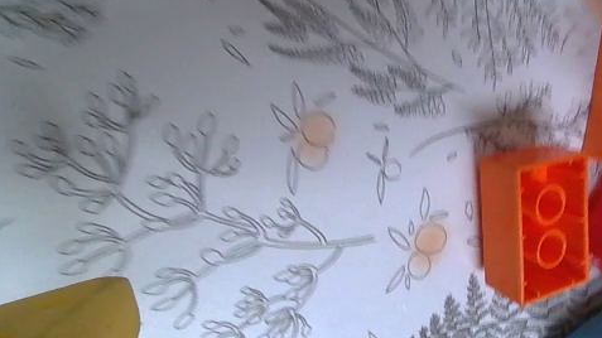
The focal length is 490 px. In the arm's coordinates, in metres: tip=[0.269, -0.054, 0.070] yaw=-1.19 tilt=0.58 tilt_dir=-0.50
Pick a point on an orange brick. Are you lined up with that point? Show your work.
Orange brick: at (539, 224)
Where the gripper would land: (282, 215)
Error right in the picture ≈ 0.084 m
Error up in the picture ≈ -0.010 m
Picture right, in the arm's axes = (cos(yaw), sin(yaw)) = (cos(-1.19), sin(-1.19)) = (0.372, -0.928)
Picture up, in the arm's axes = (-sin(yaw), cos(yaw)) = (0.928, 0.372)
Move = error right * picture right + error up * picture up = 0.084 * (0.372, -0.928) + (-0.010) * (0.928, 0.372) = (0.022, -0.082) m
Target = tip + move = (0.269, -0.054) + (0.022, -0.082) = (0.291, -0.136) m
Distance to move = sqrt(0.022^2 + (-0.082)^2) = 0.085 m
Lined up (within 0.02 m)? 0.085 >= 0.02, so no
